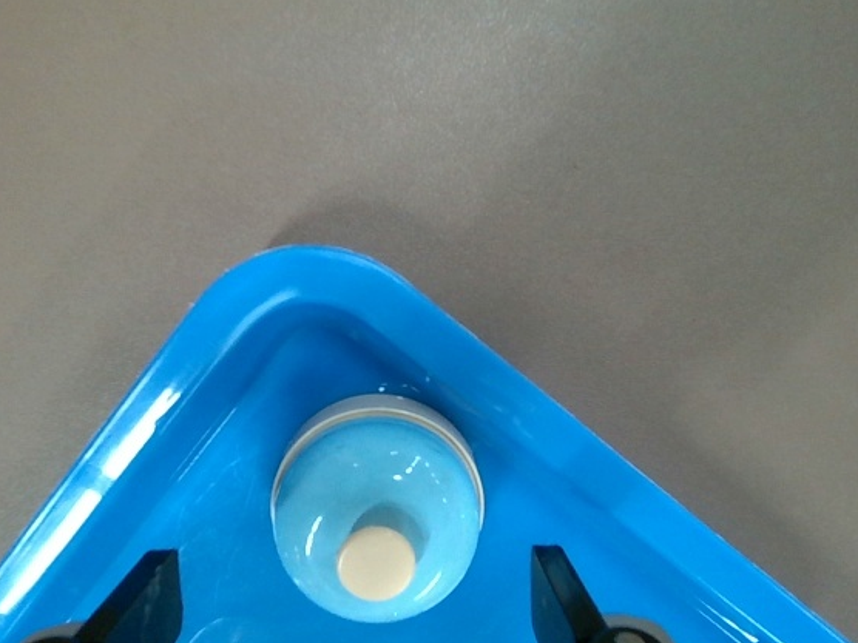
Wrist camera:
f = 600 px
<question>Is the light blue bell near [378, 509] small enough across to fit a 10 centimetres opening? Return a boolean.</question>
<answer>True</answer>
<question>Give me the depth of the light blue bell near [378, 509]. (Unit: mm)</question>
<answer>154 millimetres, roughly.</answer>
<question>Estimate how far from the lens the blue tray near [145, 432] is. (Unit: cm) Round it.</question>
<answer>The camera is 15 centimetres from the blue tray near [145, 432].</answer>
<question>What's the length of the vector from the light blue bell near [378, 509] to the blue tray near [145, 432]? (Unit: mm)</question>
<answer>It comes to 62 millimetres.</answer>
